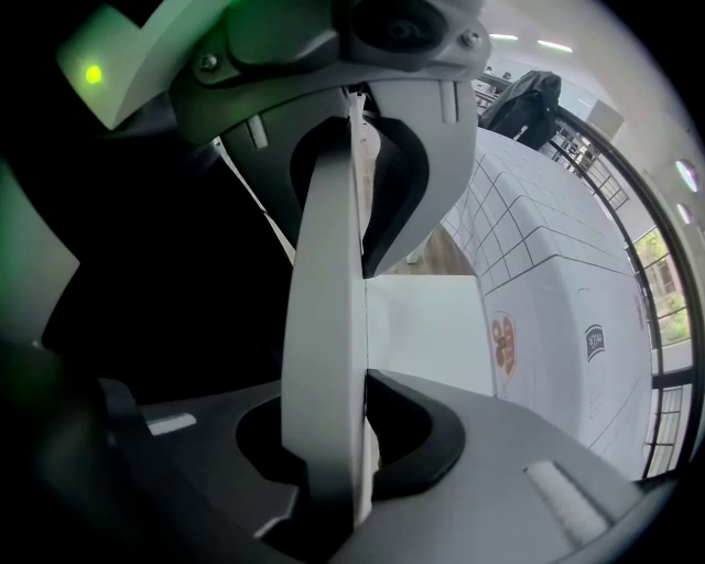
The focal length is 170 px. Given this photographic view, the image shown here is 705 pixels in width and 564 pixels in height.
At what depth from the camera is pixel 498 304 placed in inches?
11.10

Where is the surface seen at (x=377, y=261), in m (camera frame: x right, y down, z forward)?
(0.015, -0.014, 0.097)

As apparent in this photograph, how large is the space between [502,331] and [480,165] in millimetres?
363

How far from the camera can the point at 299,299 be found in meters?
0.05

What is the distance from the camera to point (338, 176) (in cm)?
7.2

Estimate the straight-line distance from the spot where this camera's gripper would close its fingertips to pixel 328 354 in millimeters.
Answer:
69

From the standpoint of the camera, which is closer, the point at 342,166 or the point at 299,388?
the point at 299,388

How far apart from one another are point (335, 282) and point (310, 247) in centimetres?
1.7

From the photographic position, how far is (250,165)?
53 mm

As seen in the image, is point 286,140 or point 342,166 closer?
point 286,140

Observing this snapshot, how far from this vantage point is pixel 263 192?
6.3cm

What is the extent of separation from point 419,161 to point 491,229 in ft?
1.19

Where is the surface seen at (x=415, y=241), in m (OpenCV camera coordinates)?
(0.033, -0.023, 0.083)

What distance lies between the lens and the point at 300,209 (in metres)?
0.07

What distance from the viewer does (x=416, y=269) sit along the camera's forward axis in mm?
946

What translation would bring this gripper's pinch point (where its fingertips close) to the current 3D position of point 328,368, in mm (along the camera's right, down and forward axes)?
(0, -29, -62)

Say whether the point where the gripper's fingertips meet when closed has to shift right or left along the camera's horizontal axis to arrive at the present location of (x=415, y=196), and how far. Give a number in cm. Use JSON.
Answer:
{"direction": "right", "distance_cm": 3.4}

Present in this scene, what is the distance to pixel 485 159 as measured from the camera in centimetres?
25.0

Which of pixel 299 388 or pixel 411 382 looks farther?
pixel 411 382

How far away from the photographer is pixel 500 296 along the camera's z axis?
10.79 inches

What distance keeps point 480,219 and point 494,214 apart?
4.6 centimetres

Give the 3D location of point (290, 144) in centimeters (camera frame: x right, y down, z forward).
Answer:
(-2.3, -5.2, 4.8)

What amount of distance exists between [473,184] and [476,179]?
0.057 ft

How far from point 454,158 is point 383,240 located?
4.9cm
